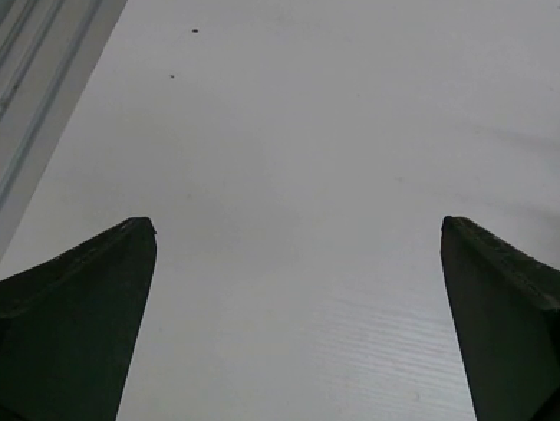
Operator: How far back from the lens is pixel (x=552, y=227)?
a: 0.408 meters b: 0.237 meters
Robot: a: 0.408 meters
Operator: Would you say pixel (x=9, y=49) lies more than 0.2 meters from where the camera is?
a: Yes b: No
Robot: a: Yes
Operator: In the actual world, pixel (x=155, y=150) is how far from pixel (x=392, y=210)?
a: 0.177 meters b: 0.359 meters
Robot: a: 0.177 meters
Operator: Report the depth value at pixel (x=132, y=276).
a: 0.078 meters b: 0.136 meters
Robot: b: 0.136 meters
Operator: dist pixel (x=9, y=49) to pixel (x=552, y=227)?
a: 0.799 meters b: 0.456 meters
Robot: b: 0.456 meters
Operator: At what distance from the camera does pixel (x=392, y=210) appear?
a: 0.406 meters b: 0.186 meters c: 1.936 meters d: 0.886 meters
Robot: a: 0.406 meters
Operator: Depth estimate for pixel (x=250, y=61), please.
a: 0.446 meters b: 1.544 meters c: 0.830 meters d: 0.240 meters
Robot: a: 0.446 meters
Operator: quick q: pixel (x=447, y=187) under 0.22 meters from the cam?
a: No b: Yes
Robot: a: No
